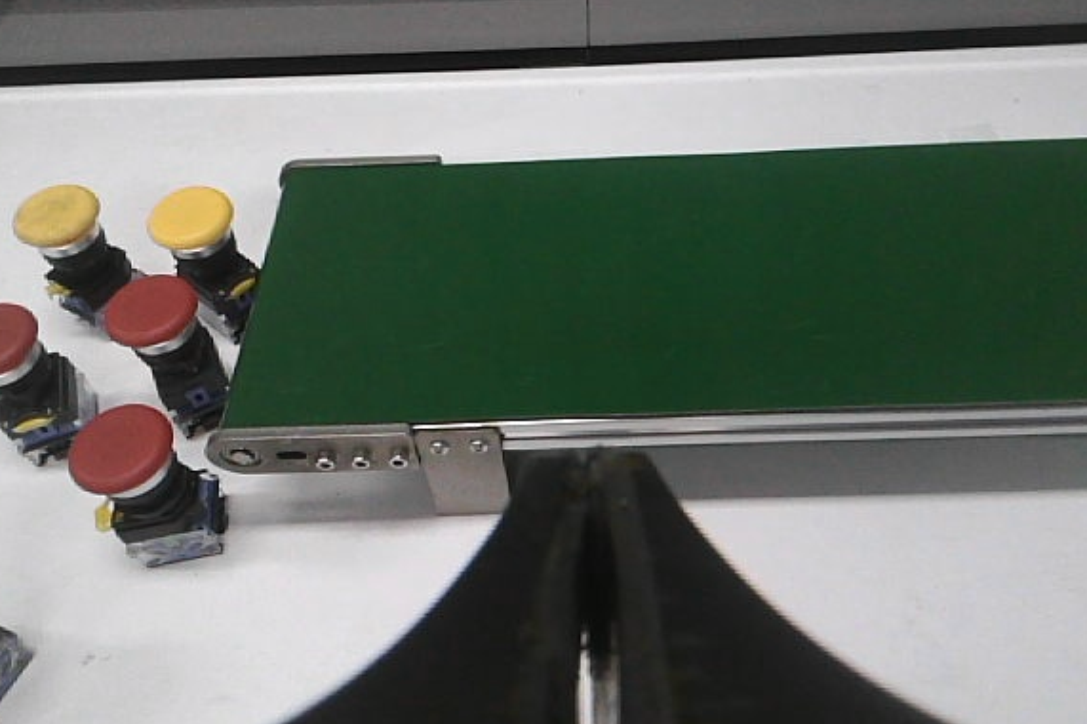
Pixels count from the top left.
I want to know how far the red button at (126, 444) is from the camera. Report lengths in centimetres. Roughly 35.7cm
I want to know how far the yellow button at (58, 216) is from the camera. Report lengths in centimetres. Roughly 43.5cm
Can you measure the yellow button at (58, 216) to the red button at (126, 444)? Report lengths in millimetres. Roughly 141mm
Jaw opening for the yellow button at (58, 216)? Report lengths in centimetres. Roughly 3.6cm
